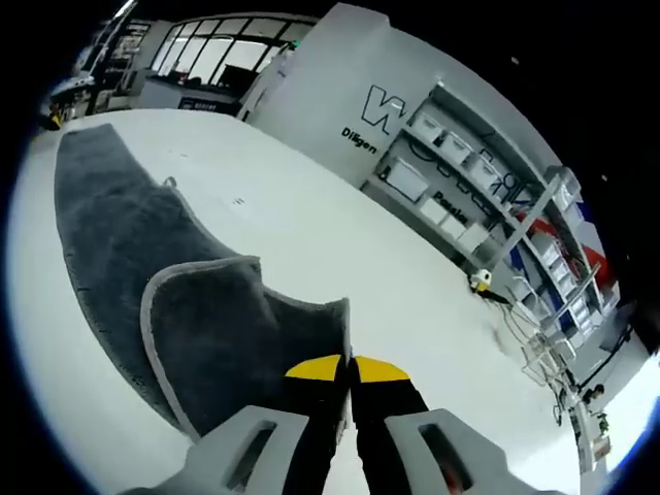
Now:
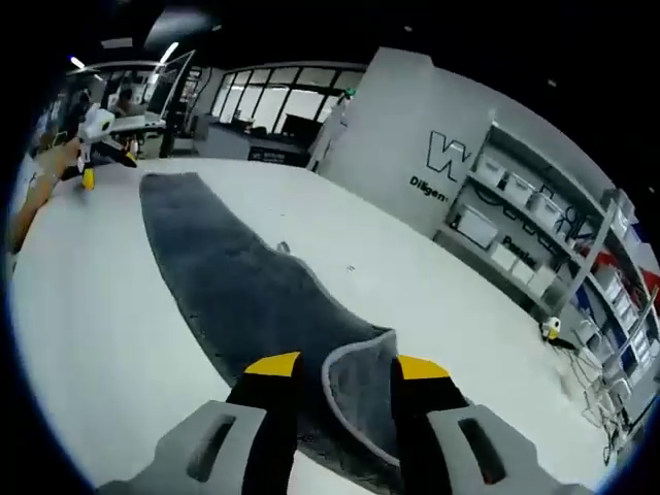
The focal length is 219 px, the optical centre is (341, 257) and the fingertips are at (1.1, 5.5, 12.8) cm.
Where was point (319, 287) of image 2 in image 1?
[189, 214]
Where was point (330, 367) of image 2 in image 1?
[157, 289]
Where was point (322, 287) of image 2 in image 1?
[192, 215]
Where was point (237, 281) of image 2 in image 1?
[114, 216]
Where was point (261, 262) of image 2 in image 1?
[142, 197]
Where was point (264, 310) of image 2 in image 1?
[130, 242]
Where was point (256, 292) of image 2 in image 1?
[128, 225]
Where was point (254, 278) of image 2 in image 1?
[129, 213]
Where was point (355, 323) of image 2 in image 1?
[218, 250]
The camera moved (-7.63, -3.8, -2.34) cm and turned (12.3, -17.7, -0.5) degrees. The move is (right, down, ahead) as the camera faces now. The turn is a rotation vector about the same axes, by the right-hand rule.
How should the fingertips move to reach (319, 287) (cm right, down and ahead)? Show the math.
Same point in image 1: (189, 214)
Lens distortion: too large to triangulate
Depth by eye ≈ 29.4 cm
Right of the camera ≈ -3.1 cm
Down from the camera ≈ 4.1 cm
From the fingertips = (right, down, depth) − fingertips = (-3.1, 4.1, 29.4) − (1.1, 5.5, 12.8) = (-4.2, -1.4, 16.6) cm
Is that point where the fingertips would close? no
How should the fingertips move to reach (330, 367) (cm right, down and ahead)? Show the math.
Same point in image 1: (157, 289)
Lens distortion: too large to triangulate
Depth by eye ≈ 16.7 cm
Right of the camera ≈ -0.9 cm
Down from the camera ≈ 9.3 cm
From the fingertips = (right, down, depth) − fingertips = (-0.9, 9.3, 16.7) − (1.1, 5.5, 12.8) = (-2.0, 3.8, 3.9) cm
Is that point where the fingertips would close? no
